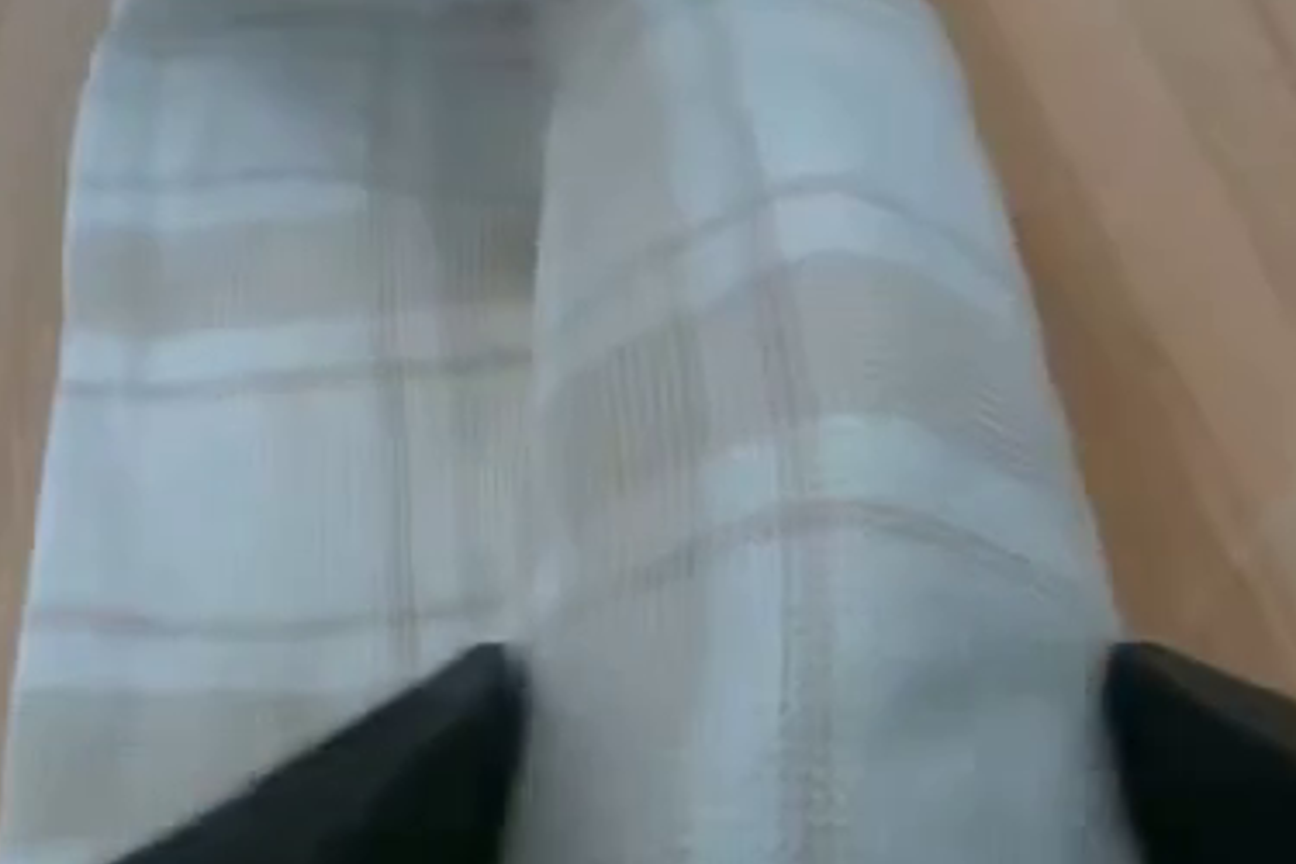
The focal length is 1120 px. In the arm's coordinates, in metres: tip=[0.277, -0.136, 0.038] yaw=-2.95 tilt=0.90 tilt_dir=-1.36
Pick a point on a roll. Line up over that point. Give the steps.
Roll: at (803, 509)
Going straight down, the gripper lands at: (811, 715)
Offset right in the image ≈ 0.000 m
Offset up in the image ≈ 0.014 m
Image right, in the arm's axes = (cos(yaw), sin(yaw)) = (cos(-2.95), sin(-2.95)) = (-0.982, -0.190)
Image up, in the arm's axes = (-sin(yaw), cos(yaw)) = (0.190, -0.982)
Move = offset right * image right + offset up * image up = 0.000 * (-0.982, -0.190) + 0.014 * (0.190, -0.982) = (0.003, -0.014) m
Goal = tip + move = (0.277, -0.136) + (0.003, -0.014) = (0.280, -0.150) m
Length of the move = sqrt(0.003^2 + (-0.014)^2) = 0.014 m
Lined up to begin with (within 0.02 m)? 0.014 < 0.02, so yes
